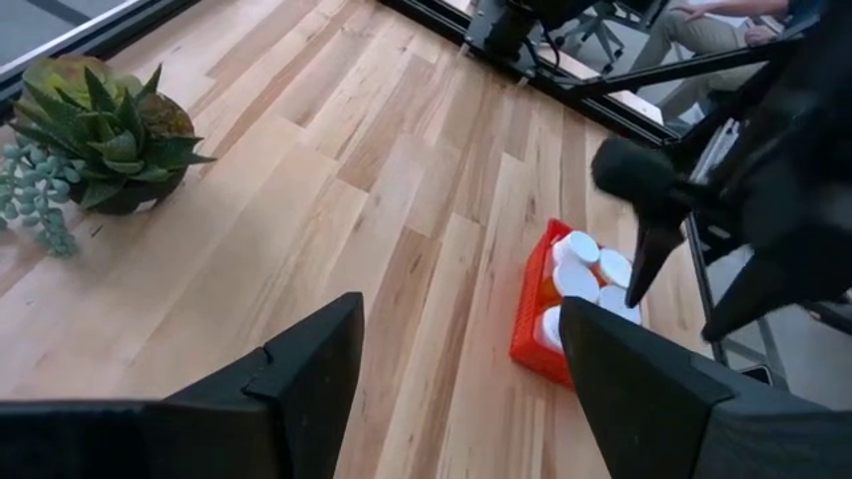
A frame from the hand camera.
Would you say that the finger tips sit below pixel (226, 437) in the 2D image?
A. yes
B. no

B.

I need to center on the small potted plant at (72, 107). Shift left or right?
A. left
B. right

A.

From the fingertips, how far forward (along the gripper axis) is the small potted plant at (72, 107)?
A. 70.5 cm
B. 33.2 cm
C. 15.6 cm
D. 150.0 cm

C.

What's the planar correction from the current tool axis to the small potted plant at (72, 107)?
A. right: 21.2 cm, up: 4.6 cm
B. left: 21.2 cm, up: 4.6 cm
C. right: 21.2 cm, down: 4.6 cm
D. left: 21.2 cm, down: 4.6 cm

B.

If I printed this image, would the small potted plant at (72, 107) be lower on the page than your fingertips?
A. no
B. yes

A.

